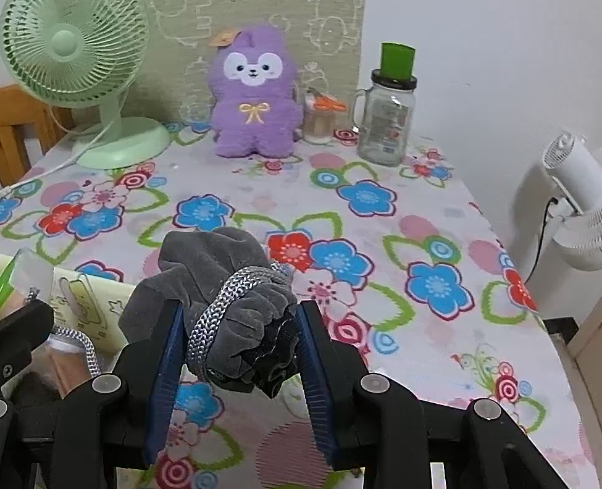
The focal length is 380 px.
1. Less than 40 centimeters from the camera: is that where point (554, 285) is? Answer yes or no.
no
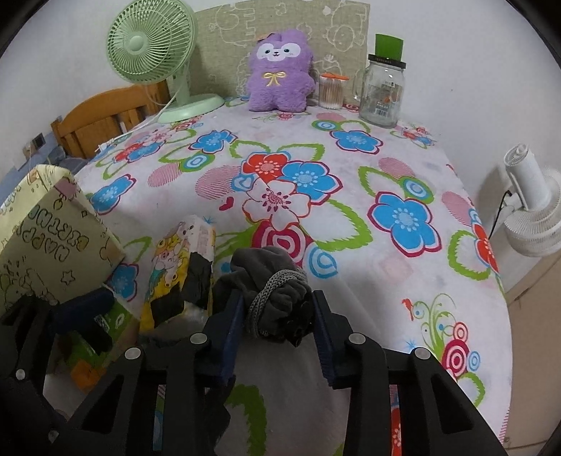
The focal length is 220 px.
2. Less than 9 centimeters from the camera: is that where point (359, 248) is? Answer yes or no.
no
